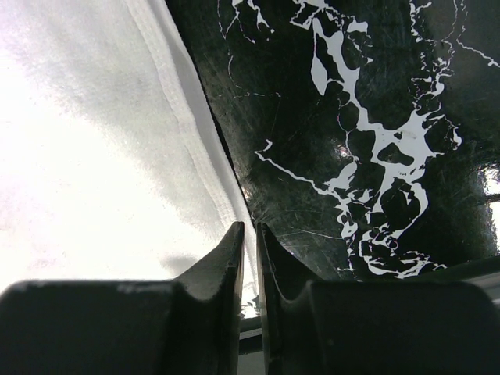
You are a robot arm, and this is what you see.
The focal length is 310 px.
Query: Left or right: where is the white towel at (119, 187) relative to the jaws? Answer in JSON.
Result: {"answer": "left"}
